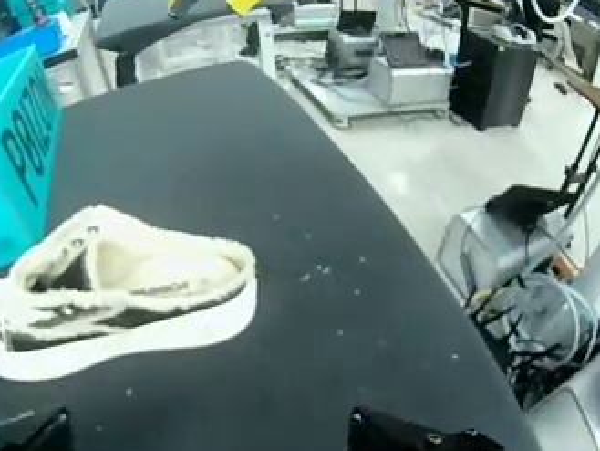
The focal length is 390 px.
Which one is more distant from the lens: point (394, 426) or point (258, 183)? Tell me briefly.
That's point (258, 183).

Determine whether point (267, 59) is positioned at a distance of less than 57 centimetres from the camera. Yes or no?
no

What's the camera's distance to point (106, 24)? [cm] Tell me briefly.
Approximately 119.3 centimetres.

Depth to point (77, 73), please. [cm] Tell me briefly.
About 113.2 centimetres.

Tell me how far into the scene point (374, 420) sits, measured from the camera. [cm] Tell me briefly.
The camera is 9.4 centimetres from point (374, 420).

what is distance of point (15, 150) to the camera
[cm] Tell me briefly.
About 34.3 centimetres from the camera.

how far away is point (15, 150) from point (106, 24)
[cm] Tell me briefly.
About 115.8 centimetres, straight-line.

